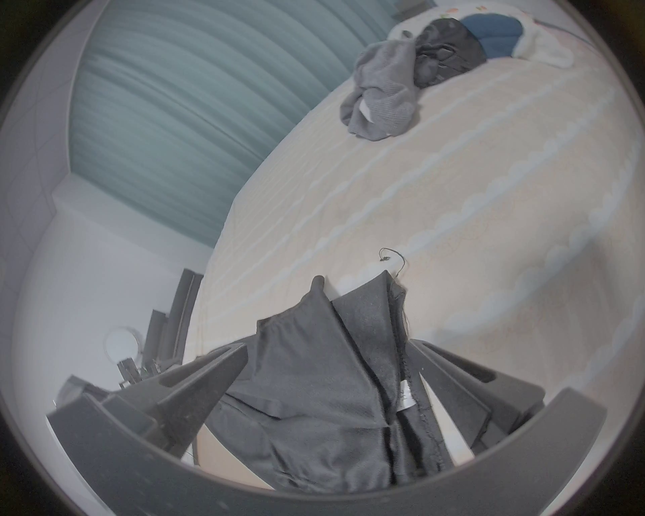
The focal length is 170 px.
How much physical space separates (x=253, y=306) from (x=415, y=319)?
0.29 meters

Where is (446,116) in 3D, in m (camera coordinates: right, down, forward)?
(0.172, -0.197, 0.167)

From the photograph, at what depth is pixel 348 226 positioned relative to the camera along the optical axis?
0.22 metres

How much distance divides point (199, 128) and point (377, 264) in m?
1.70

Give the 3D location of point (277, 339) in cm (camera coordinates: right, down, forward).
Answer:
(-6.1, 11.0, 21.9)

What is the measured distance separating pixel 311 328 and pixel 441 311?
131 millimetres

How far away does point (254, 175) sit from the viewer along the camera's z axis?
1.16m

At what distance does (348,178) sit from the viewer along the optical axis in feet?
0.87

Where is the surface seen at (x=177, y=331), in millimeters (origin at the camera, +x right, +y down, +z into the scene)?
(-1670, 842, 1554)

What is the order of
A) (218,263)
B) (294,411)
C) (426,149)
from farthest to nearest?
(218,263) > (426,149) > (294,411)

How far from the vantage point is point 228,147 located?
1.20 metres

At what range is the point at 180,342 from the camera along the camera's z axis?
1.51 m

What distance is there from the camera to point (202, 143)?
112.2 centimetres

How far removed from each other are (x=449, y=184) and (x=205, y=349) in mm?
682

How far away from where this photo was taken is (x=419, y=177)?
17.0 cm

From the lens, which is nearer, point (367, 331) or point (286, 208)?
point (367, 331)

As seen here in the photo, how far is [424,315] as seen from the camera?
12.0cm

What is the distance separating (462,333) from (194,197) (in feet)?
7.17

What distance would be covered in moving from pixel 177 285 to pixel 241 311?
2212 mm

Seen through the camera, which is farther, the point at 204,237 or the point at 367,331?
the point at 204,237

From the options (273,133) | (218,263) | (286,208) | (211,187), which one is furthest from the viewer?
(211,187)

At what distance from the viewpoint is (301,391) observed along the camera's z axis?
0.523 feet
